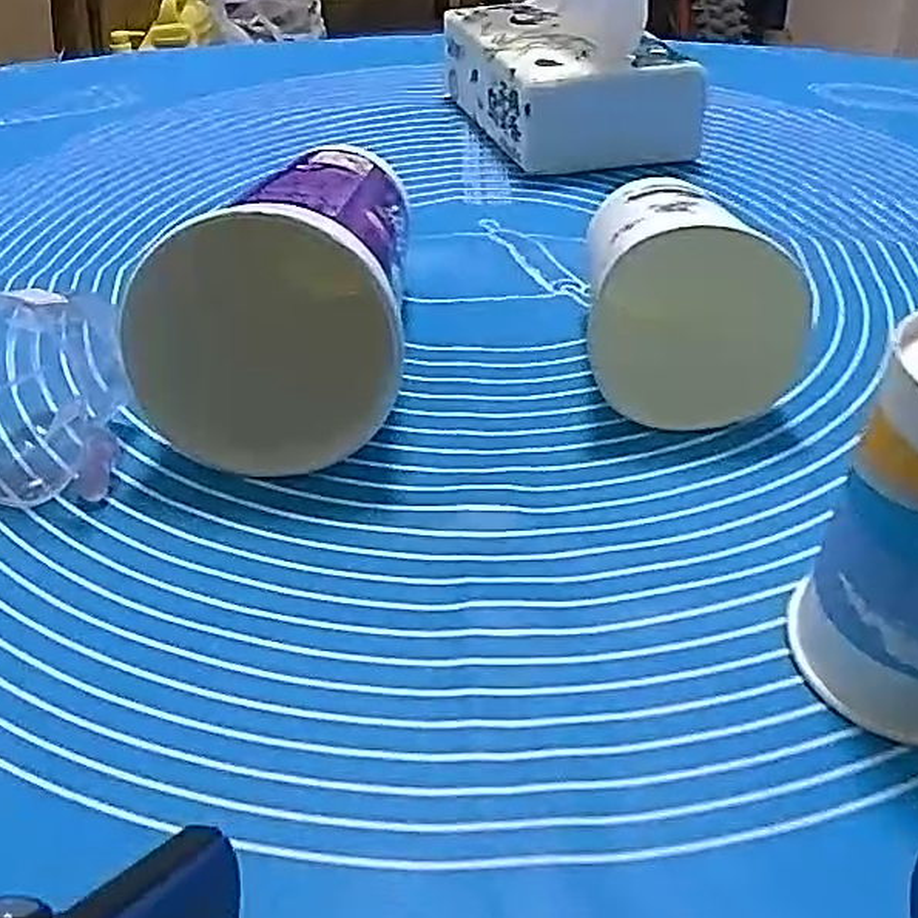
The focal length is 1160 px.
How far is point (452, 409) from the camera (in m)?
0.34
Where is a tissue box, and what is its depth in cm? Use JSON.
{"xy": [574, 82], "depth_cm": 46.1}
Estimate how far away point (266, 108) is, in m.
0.55
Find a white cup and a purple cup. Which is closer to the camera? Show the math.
White cup: pixel (698, 298), depth ≈ 31.8 cm
Purple cup: pixel (273, 306), depth ≈ 28.7 cm
Comparison: 28.7 < 31.8
Answer: purple cup
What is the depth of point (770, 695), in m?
0.26
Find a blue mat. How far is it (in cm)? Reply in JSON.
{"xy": [505, 676], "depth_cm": 26.4}
